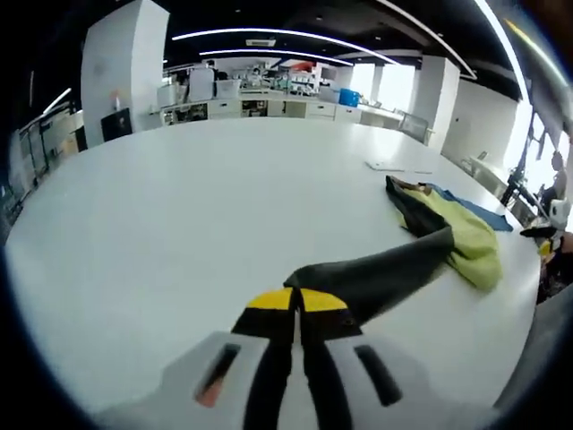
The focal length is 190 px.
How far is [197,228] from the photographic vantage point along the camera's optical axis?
231 millimetres

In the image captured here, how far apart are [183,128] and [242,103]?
4.973 feet

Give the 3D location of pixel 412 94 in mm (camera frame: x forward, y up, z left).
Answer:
(3857, 3289, -3364)

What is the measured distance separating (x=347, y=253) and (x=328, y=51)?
7.518 m

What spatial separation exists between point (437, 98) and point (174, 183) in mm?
4917

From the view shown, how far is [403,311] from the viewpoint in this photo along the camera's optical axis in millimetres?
159

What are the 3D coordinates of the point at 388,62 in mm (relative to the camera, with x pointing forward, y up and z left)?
(4171, 4819, -3058)

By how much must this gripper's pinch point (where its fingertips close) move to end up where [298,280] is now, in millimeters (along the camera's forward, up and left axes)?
(11, -3, -5)

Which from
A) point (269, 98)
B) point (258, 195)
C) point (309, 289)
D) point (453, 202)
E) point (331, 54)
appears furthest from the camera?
point (331, 54)

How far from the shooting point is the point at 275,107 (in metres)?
4.407

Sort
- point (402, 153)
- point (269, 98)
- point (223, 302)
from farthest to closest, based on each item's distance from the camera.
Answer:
point (269, 98) → point (402, 153) → point (223, 302)

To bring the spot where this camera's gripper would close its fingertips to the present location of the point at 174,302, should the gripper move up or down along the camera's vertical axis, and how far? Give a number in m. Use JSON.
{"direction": "down", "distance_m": 0.043}

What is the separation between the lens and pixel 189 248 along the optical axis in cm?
20.3

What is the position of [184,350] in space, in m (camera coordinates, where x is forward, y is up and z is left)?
(0.109, -0.124, 0.097)

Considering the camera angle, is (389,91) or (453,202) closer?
(453,202)

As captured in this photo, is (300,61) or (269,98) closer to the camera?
(269,98)

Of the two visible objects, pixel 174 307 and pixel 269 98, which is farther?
pixel 269 98

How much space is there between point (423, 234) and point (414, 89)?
589.6 centimetres

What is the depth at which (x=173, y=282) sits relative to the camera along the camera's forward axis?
0.162 metres

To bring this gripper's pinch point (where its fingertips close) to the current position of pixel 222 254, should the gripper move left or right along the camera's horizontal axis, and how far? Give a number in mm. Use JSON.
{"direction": "left", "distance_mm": 82}

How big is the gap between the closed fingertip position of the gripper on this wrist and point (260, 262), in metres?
0.087

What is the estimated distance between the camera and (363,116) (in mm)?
2563

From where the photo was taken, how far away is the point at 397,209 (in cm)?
31.4

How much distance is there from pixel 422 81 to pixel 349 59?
355.4cm

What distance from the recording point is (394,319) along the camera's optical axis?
0.498 feet

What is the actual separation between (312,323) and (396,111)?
6040mm

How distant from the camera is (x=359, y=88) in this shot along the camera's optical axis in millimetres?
5455
